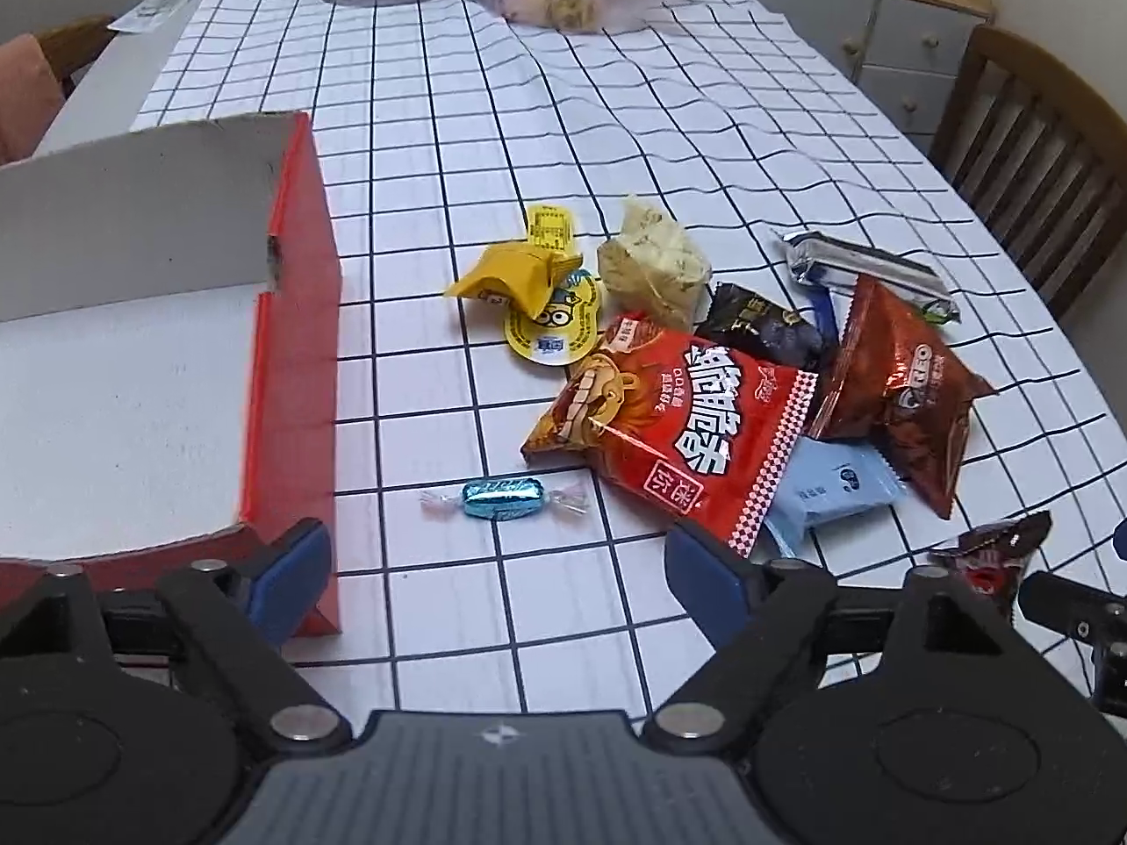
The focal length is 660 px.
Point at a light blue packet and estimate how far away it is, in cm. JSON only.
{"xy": [829, 482], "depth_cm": 25.7}
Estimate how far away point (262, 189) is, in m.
0.319
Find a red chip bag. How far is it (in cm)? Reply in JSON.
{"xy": [698, 426], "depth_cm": 26.4}
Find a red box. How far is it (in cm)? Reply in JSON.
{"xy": [83, 351], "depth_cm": 32.7}
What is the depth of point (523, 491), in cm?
26.9
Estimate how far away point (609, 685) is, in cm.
22.9
